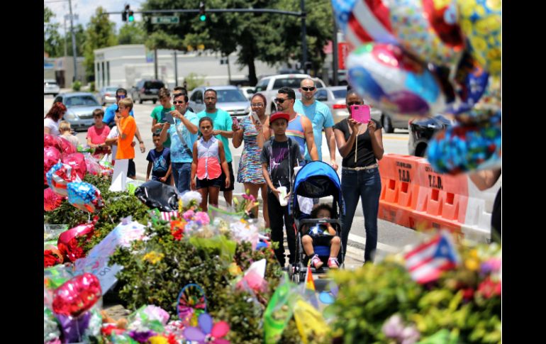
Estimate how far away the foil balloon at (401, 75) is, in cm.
619.9
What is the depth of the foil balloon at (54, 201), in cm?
1526.6
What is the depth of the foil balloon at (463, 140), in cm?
621.5
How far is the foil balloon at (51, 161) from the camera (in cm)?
1444.1
